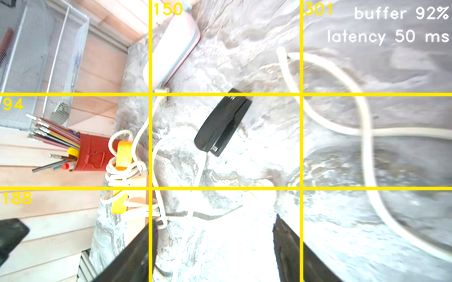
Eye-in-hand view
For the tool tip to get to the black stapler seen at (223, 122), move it 0.8 cm to the right, 0.7 cm up and 15.1 cm forward.
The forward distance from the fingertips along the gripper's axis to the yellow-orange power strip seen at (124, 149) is 23.8 cm.
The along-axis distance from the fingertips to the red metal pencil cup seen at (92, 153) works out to 26.9 cm.
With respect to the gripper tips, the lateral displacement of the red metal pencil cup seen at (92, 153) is 31.0 cm to the left.
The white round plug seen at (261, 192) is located 12.1 cm from the end effector's fingertips.
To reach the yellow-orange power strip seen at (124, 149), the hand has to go left.
